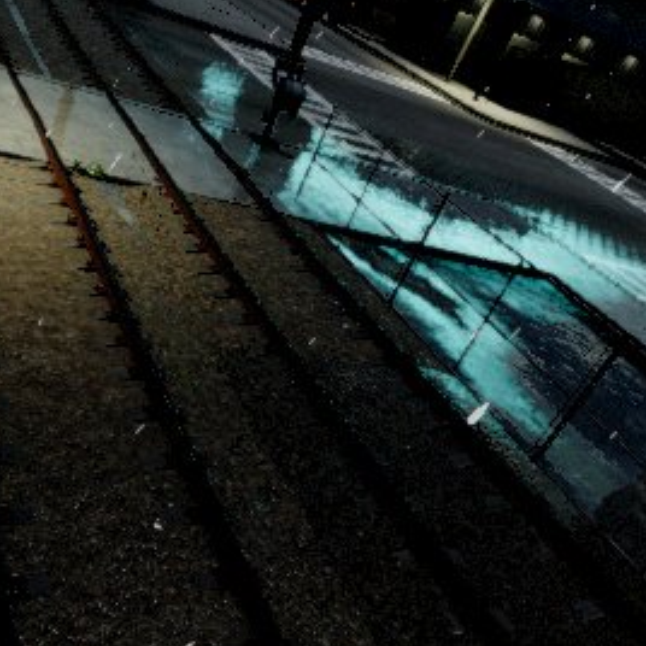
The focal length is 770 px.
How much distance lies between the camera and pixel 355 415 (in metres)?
9.99

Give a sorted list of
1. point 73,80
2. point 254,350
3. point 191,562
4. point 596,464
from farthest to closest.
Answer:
point 73,80 > point 596,464 > point 254,350 > point 191,562

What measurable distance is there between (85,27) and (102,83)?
746cm

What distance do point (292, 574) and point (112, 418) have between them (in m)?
2.47

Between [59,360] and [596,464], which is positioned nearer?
[59,360]

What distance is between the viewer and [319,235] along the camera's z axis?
16147mm

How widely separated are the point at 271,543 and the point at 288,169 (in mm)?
13150

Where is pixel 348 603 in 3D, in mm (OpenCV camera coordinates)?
(230, 2615, 7051)

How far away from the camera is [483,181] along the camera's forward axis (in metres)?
29.0

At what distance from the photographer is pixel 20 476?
6.43 meters

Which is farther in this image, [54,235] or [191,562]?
[54,235]

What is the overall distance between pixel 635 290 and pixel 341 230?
35.4ft

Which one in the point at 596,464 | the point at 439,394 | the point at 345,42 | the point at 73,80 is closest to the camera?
the point at 439,394

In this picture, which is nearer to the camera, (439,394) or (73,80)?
(439,394)

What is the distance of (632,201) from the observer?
129ft

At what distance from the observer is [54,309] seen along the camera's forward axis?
9.10 metres

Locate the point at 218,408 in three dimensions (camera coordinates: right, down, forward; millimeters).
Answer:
(-1230, 1003, 8853)

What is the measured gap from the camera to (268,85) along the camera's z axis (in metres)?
29.0

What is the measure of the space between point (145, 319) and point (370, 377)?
332 cm

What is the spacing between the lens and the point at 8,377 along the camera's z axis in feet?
24.8

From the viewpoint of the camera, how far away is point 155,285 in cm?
1098

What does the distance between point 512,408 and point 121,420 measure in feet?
23.0

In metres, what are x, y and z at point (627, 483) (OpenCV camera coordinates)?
(4.72, 2.58, 12.83)
